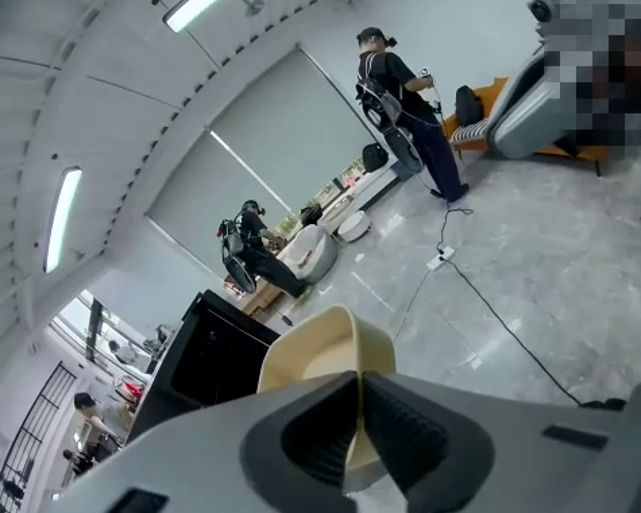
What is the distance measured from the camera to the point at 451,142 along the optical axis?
2.01 metres

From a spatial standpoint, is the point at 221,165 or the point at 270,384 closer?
the point at 270,384

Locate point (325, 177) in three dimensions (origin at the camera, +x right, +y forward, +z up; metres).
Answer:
(0.067, 3.190, 1.266)

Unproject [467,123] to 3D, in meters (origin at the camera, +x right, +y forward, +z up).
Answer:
(1.625, 1.780, 1.600)

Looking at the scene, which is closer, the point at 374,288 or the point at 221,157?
the point at 374,288

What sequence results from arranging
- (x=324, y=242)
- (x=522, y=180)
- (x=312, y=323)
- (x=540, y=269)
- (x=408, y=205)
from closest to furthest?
(x=312, y=323), (x=540, y=269), (x=522, y=180), (x=408, y=205), (x=324, y=242)

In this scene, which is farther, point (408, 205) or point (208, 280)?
point (208, 280)

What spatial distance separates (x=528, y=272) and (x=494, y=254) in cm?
26.6

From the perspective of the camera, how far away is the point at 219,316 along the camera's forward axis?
2.133ft

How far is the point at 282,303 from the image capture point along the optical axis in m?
3.03

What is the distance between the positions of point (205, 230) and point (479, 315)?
12.216 feet

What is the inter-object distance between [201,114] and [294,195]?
1865 millimetres

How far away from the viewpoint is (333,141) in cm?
296.5

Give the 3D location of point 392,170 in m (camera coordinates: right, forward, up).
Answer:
(1.080, 2.953, 1.363)

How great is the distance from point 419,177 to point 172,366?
10.437 ft

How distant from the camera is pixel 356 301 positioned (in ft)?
5.86

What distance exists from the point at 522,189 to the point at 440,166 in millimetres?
725

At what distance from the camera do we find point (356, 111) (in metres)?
2.78

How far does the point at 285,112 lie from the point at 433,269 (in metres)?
2.95

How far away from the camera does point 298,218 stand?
339.2 centimetres

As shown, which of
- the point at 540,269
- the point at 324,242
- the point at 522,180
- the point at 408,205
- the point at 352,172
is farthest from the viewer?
the point at 352,172

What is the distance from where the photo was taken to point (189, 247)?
330.8cm

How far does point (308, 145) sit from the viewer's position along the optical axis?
2.96 m
